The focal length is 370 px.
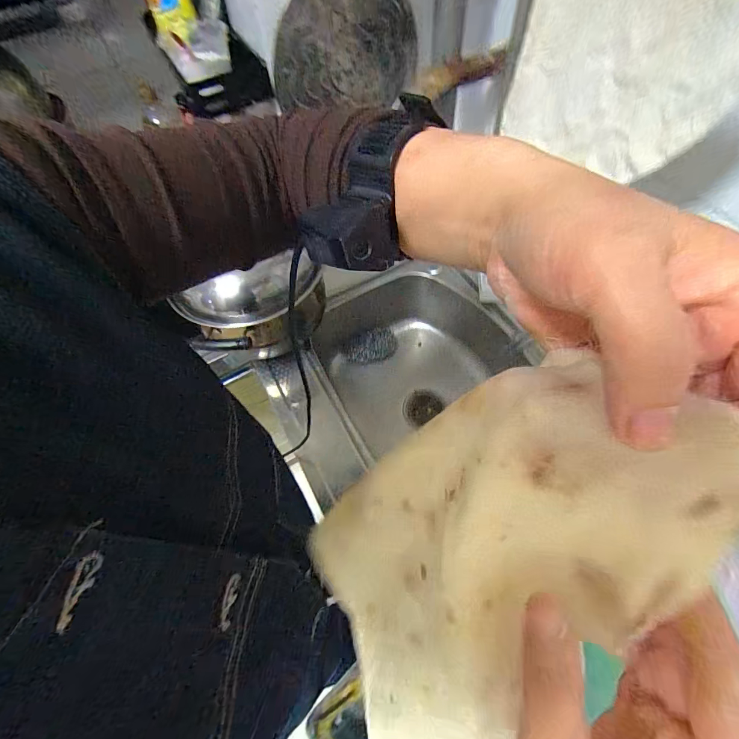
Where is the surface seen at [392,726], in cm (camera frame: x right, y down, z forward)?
(1.2, 18.9, 19.8)

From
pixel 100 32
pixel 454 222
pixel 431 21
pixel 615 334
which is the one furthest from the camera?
pixel 100 32

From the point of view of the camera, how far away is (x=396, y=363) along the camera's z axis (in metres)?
0.91

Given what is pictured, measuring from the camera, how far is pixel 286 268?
0.63 m

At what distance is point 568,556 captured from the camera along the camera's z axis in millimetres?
154

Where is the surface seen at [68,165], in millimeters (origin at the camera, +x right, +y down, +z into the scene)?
(-155, -106, 196)

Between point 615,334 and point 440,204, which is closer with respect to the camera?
point 615,334

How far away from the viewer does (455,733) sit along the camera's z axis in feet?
0.55

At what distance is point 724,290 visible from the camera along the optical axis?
0.10 metres

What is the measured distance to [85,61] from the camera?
2.743ft

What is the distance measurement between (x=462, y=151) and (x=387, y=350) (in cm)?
75.6

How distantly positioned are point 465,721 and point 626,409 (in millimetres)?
159

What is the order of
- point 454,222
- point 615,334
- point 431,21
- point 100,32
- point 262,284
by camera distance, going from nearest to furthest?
point 615,334
point 454,222
point 262,284
point 431,21
point 100,32

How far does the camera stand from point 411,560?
19.8 cm

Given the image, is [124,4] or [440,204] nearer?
[440,204]

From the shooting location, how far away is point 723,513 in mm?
111

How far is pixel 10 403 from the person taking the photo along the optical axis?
252 millimetres

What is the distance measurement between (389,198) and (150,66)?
970 millimetres

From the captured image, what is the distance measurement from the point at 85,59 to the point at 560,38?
99.9 cm

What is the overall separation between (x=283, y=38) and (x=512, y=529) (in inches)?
34.83

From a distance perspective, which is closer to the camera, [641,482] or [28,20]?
[641,482]

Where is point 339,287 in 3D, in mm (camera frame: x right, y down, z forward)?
(-67, -182, 831)
